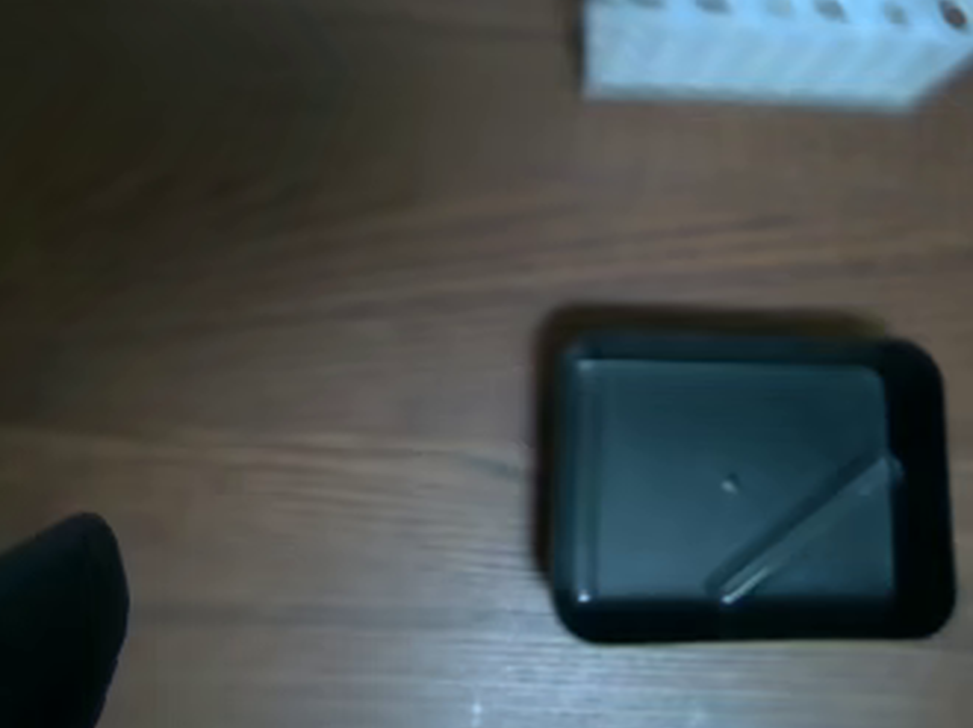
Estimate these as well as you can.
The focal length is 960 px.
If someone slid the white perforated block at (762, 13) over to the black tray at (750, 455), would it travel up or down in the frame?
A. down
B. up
A
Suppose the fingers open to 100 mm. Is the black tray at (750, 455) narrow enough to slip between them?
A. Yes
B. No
B
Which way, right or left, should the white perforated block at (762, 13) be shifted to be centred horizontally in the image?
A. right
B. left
B
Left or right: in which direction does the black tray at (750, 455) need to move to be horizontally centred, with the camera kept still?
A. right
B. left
B
